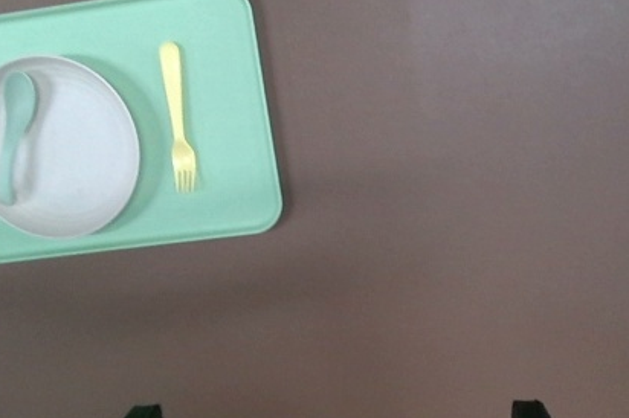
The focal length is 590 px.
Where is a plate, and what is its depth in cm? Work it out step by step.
Position in the image: (77, 162)
Opposite edges: (50, 55), (50, 237)
Apparent size = 237 - 55 = 182 px
True size ~ 19.9 cm
Distance from the camera = focal length * true size / apparent size = 590 * 19.9 / 182 = 64.5 cm
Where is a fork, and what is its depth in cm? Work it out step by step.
Position in the image: (176, 133)
Opposite edges: (169, 41), (188, 192)
Apparent size = sqrt((188 - 169)**2 + (192 - 41)**2) = 152 px
True size ~ 16.2 cm
Distance from the camera = focal length * true size / apparent size = 590 * 16.2 / 152 = 62.9 cm
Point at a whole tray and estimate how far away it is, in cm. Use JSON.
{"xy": [231, 101], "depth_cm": 62.8}
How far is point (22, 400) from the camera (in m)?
0.71
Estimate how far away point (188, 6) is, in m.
0.61
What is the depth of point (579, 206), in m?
0.63
